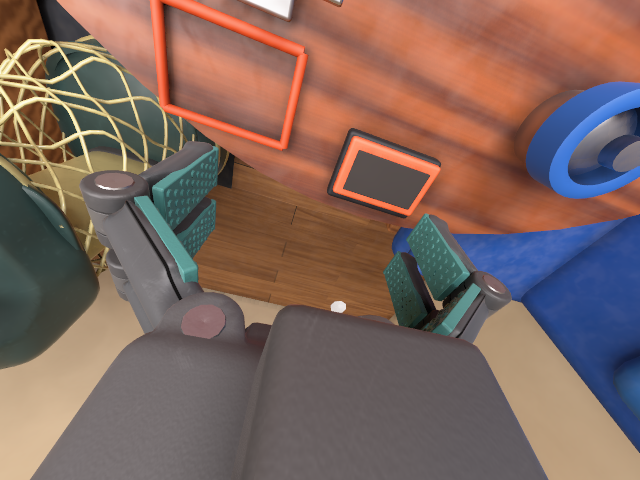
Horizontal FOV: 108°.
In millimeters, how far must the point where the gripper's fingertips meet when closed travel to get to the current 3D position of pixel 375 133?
244

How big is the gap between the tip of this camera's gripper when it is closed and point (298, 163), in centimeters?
24.2

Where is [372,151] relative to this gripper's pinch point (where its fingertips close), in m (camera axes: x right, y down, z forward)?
(0.071, -0.104, 0.166)

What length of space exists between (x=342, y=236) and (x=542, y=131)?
110.3cm

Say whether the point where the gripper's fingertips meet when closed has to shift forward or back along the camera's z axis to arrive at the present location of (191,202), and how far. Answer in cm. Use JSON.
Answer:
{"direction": "back", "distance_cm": 3.7}

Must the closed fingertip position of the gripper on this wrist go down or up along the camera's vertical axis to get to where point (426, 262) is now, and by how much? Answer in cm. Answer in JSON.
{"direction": "down", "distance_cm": 2.3}

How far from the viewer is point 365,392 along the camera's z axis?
0.079 feet

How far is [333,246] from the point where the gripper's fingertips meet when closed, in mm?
1273

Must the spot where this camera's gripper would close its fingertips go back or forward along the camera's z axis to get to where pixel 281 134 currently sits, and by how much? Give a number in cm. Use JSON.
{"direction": "forward", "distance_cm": 18.5}

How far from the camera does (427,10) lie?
245mm

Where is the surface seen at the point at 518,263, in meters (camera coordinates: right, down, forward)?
(0.594, 0.070, 0.692)

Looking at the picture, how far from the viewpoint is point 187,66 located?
283 millimetres

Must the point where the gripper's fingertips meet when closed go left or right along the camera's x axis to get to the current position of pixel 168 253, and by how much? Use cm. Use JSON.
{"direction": "left", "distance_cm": 3.5}

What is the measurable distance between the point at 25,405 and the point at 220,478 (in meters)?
1.744

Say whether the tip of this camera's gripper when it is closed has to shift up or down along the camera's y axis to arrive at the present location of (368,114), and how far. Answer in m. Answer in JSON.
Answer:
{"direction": "up", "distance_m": 0.155}

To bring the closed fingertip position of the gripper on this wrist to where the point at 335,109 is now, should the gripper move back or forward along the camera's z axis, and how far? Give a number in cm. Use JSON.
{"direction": "forward", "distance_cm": 17.0}

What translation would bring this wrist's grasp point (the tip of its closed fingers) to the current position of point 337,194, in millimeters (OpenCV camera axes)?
(29, -59, 221)

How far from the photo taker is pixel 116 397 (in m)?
0.033

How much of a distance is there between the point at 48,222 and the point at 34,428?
46.25 inches

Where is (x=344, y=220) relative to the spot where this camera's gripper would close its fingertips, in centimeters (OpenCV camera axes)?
(13.9, -9.7, 115.1)
